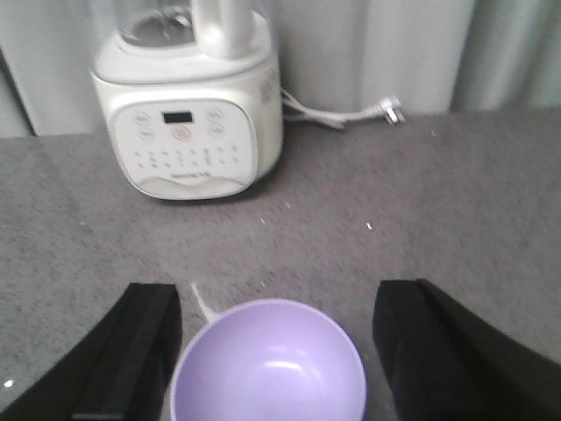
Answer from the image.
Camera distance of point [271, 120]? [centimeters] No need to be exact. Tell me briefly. Somewhere near 49 centimetres.
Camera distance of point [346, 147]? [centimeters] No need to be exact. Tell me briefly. Somewhere near 60 centimetres.
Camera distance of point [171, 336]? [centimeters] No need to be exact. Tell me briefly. Somewhere near 10 centimetres.
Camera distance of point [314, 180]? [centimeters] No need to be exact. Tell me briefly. Somewhere near 55 centimetres.
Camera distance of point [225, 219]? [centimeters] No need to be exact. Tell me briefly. Somewhere near 51 centimetres.
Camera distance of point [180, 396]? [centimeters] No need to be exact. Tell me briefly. Somewhere near 30 centimetres.
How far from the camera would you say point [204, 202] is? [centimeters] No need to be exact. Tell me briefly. Approximately 53 centimetres.
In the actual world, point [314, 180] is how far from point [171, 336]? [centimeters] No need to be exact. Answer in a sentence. They're about 46 centimetres apart.
